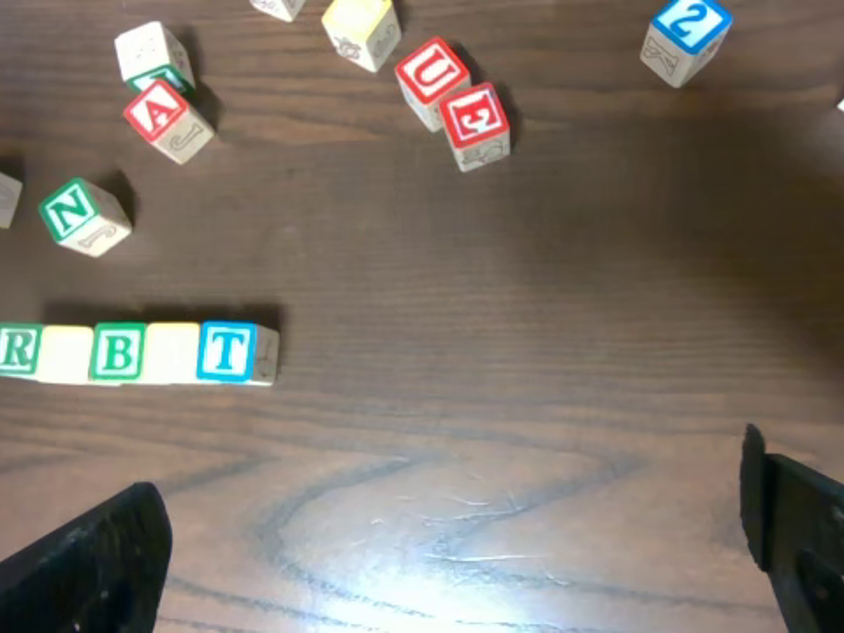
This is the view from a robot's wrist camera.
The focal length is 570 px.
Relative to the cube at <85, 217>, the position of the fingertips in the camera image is lower.
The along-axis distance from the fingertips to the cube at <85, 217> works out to 23.2 cm.
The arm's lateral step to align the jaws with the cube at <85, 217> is 19.9 cm left.
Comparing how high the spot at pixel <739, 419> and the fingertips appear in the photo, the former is higher.
